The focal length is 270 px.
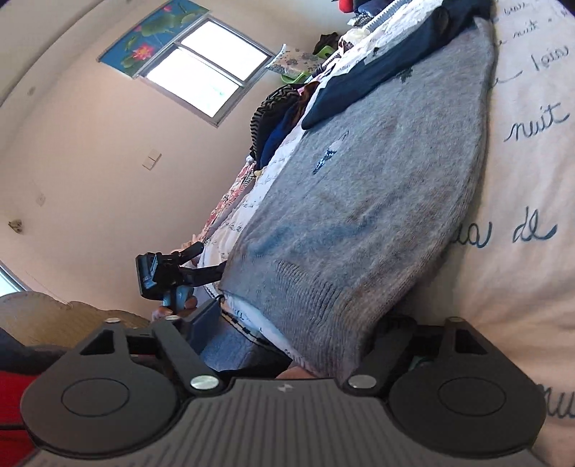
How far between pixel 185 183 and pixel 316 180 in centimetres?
203.8

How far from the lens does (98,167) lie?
1800 mm

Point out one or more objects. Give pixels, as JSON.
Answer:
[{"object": "window", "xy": [208, 68]}]

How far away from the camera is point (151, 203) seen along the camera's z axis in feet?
6.581

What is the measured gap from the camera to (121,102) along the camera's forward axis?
1.850 metres

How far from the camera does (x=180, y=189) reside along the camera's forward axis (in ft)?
6.894

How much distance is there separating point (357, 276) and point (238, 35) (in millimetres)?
3112

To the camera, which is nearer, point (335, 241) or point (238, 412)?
point (238, 412)

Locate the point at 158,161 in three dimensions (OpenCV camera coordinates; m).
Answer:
(-1.059, -0.655, 2.025)

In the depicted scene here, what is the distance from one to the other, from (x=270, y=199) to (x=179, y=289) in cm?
22.1

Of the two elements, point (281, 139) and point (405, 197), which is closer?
point (405, 197)

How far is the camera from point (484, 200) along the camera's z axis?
0.342 ft

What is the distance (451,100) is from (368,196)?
4.21 inches

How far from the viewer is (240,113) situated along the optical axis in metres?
2.288

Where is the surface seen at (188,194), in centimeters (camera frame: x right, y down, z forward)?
(-79.7, -37.6, 212.6)

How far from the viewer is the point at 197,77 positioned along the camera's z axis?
216.7 centimetres

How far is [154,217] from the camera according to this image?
201.6 cm

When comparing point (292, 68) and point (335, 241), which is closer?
point (335, 241)
